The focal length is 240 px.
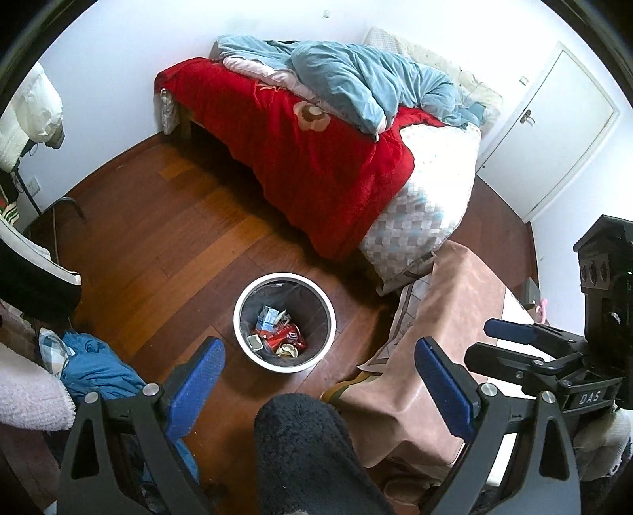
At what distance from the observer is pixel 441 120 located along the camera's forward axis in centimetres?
110.9

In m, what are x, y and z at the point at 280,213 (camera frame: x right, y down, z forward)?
(-0.162, -0.235, 1.010)

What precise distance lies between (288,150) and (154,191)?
68.2 centimetres

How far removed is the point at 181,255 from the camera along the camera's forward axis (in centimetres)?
79.3

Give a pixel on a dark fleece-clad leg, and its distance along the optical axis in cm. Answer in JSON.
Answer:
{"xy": [313, 452], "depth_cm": 25.3}

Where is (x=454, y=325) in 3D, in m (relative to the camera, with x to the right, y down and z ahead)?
(0.296, 0.125, 0.460)

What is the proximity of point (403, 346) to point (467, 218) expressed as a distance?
1.453 meters

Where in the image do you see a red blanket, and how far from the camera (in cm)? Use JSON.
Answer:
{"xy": [301, 159], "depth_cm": 69.6}

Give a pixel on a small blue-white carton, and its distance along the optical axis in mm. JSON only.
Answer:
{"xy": [268, 317], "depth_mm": 629}

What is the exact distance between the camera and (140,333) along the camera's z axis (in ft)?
2.029

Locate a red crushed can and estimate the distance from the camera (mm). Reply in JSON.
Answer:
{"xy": [286, 337], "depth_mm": 650}

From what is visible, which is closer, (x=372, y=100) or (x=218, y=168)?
(x=372, y=100)

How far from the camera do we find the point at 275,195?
0.853m

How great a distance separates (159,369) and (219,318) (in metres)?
0.270

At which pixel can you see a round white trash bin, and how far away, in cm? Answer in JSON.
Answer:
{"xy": [242, 341], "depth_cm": 47.7}

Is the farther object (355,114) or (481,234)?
(481,234)

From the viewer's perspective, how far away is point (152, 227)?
80.6cm

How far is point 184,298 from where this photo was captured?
0.725 meters

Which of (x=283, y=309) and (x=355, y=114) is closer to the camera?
(x=355, y=114)

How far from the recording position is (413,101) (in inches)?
40.58

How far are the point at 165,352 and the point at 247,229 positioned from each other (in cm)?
55.5

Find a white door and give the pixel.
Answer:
(554, 131)

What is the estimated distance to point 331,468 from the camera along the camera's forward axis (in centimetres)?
23.8
